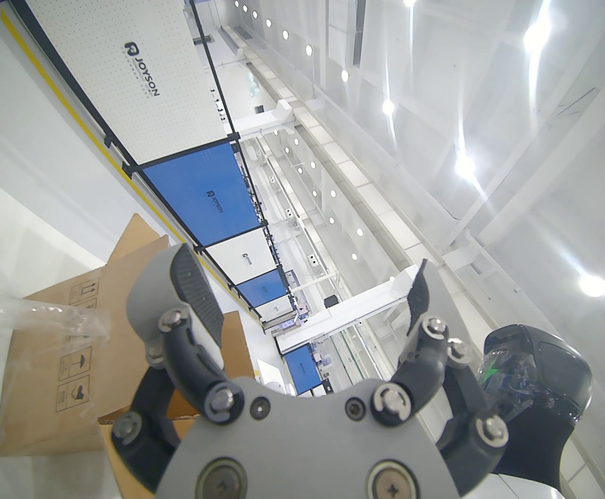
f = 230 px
(1) I'd like to know which is nearer the camera: point (178, 234) or point (77, 356). Reply in plain English.
Solution: point (77, 356)
(2) Estimate depth: point (288, 315). Reply in plain English.
Solution: Estimated at 6.12 metres.
(3) Tell me the distance from the viewpoint to point (152, 186). Reply in plain English.
Solution: I'd estimate 2.37 metres.
(4) 3 metres — is point (259, 276) closer than that to the camera?
Solution: no
(5) Measure the straight-line distance from point (178, 234) to point (155, 148). Reply in plain English.
Solution: Approximately 1.10 metres.
